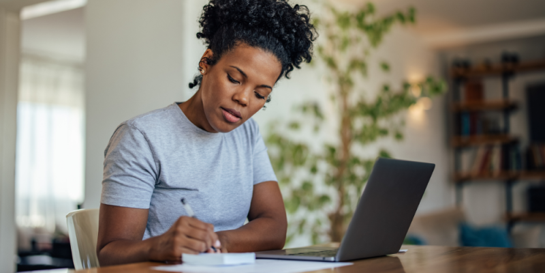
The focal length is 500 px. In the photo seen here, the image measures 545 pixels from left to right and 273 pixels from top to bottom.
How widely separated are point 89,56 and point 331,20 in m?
1.72

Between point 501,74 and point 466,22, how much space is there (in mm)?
1008

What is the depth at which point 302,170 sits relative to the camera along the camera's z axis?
3.35 m

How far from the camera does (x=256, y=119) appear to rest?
2879 mm

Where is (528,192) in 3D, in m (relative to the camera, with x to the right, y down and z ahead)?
(2.71, 0.59, 5.34)

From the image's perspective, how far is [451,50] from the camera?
19.3ft

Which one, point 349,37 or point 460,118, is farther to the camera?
point 460,118

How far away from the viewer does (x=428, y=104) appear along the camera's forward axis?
531cm

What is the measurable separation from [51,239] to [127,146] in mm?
5103

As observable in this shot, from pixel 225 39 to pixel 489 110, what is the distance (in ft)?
16.9

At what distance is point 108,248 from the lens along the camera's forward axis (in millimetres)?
1033

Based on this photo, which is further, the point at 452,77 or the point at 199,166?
the point at 452,77

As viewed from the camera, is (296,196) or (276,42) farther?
(296,196)

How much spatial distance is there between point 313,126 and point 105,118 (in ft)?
4.59

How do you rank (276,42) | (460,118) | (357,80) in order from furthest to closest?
(460,118) > (357,80) > (276,42)

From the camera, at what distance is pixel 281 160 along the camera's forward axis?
115 inches

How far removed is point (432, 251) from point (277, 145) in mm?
1802

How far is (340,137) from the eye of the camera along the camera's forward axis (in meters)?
3.42

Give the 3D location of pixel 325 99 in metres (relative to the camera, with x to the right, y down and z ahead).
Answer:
(0.38, -0.27, 3.62)

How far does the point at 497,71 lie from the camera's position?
5.50m

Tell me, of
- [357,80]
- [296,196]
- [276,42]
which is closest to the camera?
[276,42]

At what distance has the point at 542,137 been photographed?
535cm

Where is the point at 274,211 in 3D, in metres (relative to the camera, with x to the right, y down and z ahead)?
(0.00, 0.21, 1.40)
